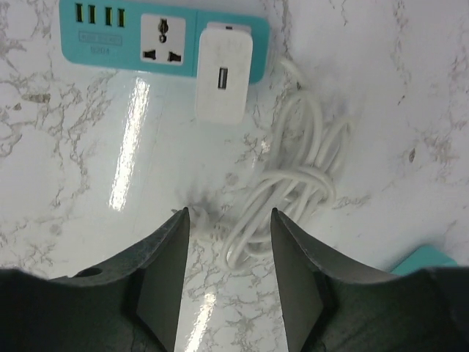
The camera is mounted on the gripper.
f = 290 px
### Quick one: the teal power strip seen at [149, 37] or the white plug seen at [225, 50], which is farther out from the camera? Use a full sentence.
Of the white plug seen at [225, 50] and the teal power strip seen at [149, 37], the more distant from the viewpoint is the teal power strip.

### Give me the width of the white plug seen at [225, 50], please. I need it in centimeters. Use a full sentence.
A grasp on the white plug seen at [225, 50] requires a jaw opening of about 3.1 centimeters.

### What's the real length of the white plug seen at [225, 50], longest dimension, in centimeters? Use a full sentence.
Measured along its longest side, the white plug seen at [225, 50] is about 5.3 centimeters.

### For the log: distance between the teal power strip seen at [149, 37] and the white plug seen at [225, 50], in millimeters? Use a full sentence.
Measured in 3D, the distance from the teal power strip seen at [149, 37] to the white plug seen at [225, 50] is 84 millimeters.

